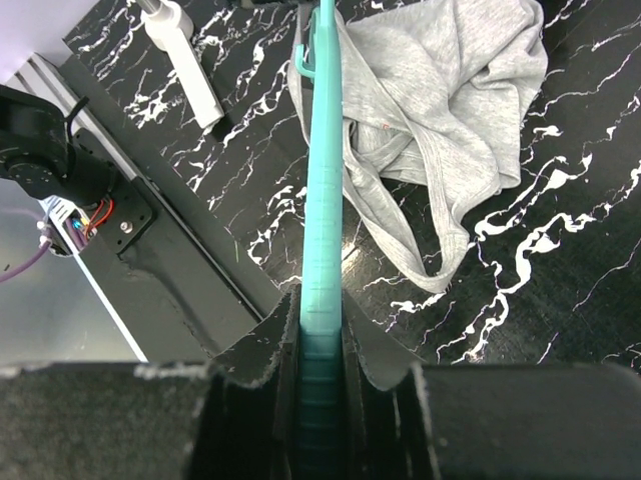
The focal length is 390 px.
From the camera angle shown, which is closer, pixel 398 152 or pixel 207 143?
pixel 398 152

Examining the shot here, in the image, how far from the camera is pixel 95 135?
0.53 meters

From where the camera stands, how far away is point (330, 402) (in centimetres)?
9.4

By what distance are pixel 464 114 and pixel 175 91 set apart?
0.36 m

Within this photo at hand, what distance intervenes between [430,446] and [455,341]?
0.33 meters

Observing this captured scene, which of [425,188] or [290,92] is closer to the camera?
[425,188]

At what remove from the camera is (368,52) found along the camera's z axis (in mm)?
374

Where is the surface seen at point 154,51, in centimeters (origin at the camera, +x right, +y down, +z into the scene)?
(-23.6, -26.9, 54.0)

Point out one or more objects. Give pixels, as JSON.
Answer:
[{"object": "hanger", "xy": [324, 150]}]

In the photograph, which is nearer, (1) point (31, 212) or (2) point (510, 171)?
(2) point (510, 171)

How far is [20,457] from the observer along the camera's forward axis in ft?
0.10

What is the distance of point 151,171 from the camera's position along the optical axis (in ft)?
1.63

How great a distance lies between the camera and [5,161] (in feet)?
1.21

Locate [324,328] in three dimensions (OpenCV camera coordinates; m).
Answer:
(0.000, 0.021, 0.100)

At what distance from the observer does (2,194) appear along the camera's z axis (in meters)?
0.56

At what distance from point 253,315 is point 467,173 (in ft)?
0.81

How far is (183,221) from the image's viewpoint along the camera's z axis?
46.3 centimetres

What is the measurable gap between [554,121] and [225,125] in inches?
13.84
